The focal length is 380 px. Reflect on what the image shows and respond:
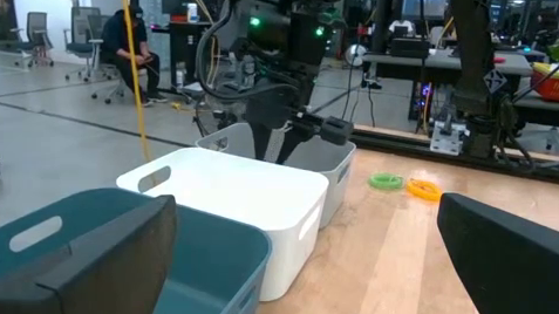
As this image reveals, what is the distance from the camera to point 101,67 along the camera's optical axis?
16.551ft

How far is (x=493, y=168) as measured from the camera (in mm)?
680

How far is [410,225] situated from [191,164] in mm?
286

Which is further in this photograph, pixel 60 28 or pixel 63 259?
pixel 60 28

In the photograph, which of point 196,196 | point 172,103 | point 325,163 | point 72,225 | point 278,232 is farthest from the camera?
point 172,103

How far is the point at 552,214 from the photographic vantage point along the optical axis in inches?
21.17

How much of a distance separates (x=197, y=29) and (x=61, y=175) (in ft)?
8.610

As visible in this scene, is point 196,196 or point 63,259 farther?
point 196,196

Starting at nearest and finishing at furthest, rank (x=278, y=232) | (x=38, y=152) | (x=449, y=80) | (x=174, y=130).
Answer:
1. (x=278, y=232)
2. (x=449, y=80)
3. (x=38, y=152)
4. (x=174, y=130)

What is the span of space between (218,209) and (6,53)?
6100mm

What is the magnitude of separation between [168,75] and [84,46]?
1.221 metres

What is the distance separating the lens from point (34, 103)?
4.173m

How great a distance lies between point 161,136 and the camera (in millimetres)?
3362

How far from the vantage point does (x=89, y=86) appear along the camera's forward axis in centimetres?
506.1

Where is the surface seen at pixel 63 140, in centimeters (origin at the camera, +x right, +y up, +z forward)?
(-181.1, 14.3, 311.5)

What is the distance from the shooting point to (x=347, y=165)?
500 mm

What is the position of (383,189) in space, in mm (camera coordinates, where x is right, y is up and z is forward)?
(159, -49, 588)

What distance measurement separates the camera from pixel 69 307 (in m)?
0.061

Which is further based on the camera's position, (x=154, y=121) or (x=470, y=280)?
(x=154, y=121)

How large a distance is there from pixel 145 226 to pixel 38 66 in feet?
21.355

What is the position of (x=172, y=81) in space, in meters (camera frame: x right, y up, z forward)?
(-1.331, 0.943, 4.656)

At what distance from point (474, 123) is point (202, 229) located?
0.577 m

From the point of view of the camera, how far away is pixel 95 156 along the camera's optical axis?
111.15 inches
